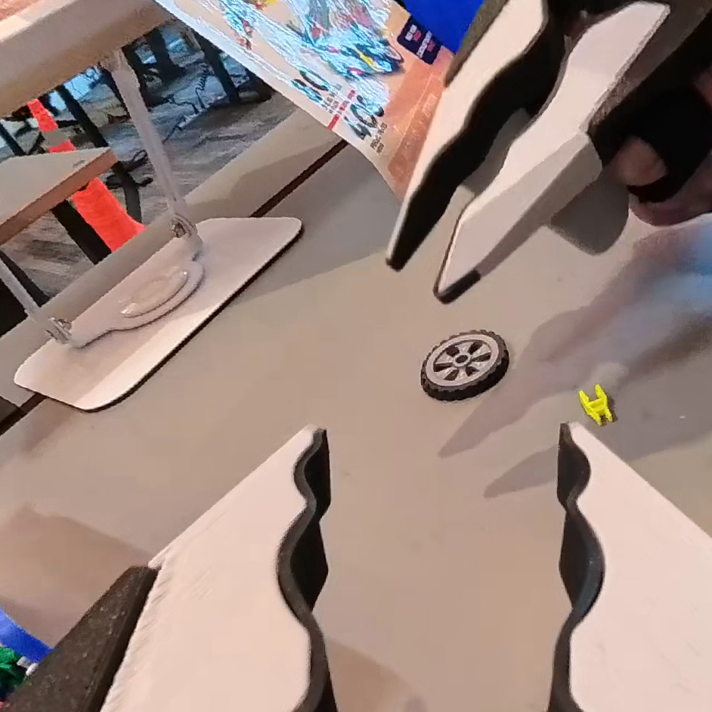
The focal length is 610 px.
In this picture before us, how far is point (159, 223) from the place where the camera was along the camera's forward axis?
2.326 ft

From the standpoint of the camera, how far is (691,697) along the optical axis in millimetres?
58

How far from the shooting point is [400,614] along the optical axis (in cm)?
21.2

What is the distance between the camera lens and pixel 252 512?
0.337 ft

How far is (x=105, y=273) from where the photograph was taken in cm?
66.0

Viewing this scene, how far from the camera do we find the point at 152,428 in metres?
0.397

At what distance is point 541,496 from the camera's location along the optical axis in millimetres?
226

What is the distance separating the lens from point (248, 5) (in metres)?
0.464

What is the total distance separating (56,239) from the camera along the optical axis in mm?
4273
